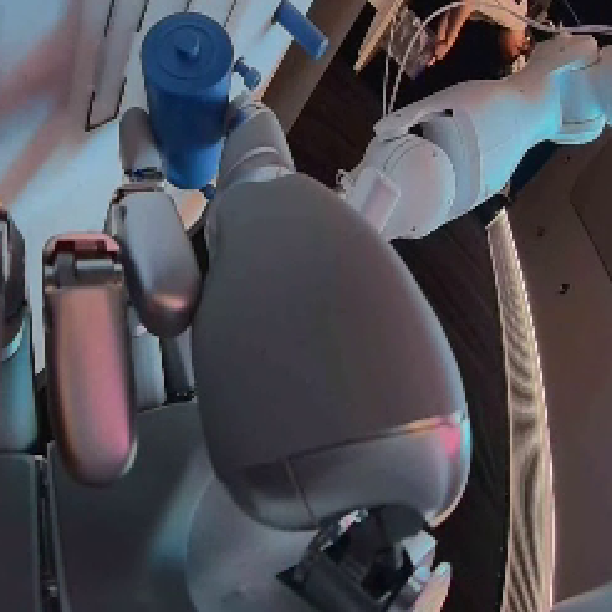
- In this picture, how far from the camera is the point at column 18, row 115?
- The depth is 79 mm.
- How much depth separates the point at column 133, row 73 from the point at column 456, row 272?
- 2073 mm, approximately.
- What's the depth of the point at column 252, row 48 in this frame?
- It's roughly 218 mm from the lens.
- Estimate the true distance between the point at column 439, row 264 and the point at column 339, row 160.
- approx 833 mm
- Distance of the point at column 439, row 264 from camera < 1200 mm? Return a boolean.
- False
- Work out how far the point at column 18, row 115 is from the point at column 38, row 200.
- That's roughly 49 mm.
